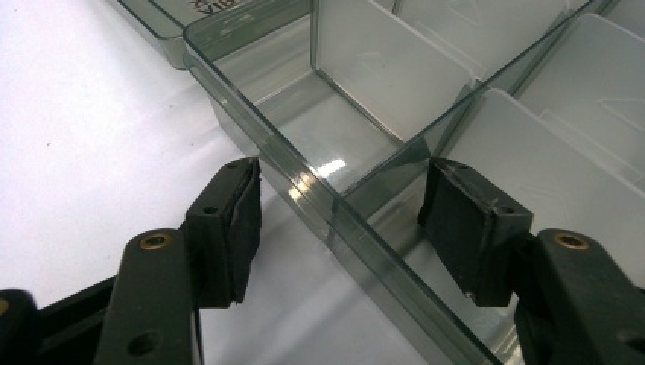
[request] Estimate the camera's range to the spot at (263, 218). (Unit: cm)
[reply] 10.9 centimeters
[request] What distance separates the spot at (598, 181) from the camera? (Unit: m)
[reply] 0.073 meters
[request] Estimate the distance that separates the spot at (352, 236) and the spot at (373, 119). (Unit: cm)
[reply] 6.9 centimeters
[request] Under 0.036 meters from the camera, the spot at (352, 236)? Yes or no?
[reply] no
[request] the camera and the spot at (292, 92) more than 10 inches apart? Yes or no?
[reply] no
